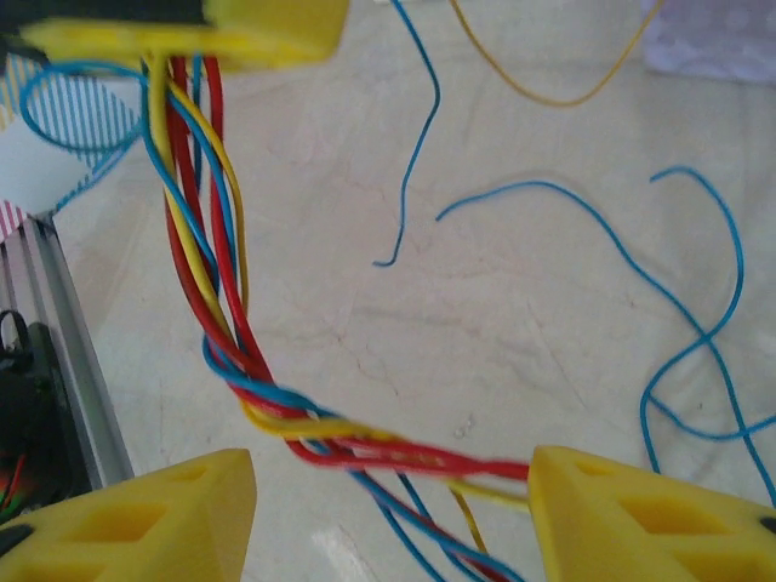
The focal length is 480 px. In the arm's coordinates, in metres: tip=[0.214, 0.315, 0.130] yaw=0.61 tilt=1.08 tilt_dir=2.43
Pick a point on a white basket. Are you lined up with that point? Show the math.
White basket: at (720, 39)
Going straight down, the gripper lands at: (403, 478)
Error right in the picture ~ 0.129 m
Error up in the picture ~ 0.190 m
Picture right, in the arm's axes = (cos(yaw), sin(yaw)) = (cos(0.61), sin(0.61)) = (0.820, 0.573)
Picture up, in the arm's axes = (-sin(yaw), cos(yaw)) = (-0.573, 0.820)
Move = error right * picture right + error up * picture up = 0.129 * (0.820, 0.573) + 0.190 * (-0.573, 0.820) = (-0.003, 0.230) m
New position = tip + move = (0.214, 0.315) + (-0.003, 0.230) = (0.211, 0.545) m
Distance to move = sqrt((-0.003)**2 + 0.230**2) = 0.230 m
Lined up (within 0.02 m)? 0.230 >= 0.02, so no
